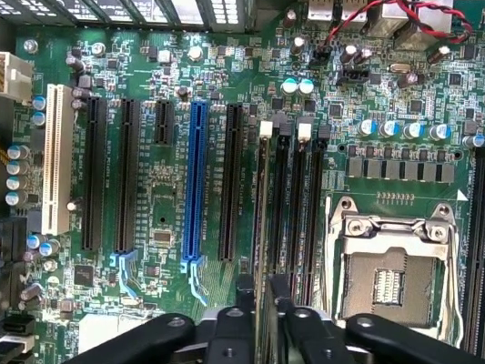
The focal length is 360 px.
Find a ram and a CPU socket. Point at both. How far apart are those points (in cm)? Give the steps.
Ram: at (261, 252), depth ≈ 20.7 cm
CPU socket: at (390, 279), depth ≈ 20.6 cm
Difference across the image ≈ 7.7 cm
Depth difference = 20.7 − 20.6 = 0.1 cm
Straight-line distance = √(difference across the image² + depth difference²) = √(7.7² + 0.1²) = 7.7 cm
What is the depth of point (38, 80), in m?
0.214
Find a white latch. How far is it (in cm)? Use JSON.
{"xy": [265, 128], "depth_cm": 19.0}
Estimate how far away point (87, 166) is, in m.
0.208
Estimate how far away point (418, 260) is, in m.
0.205
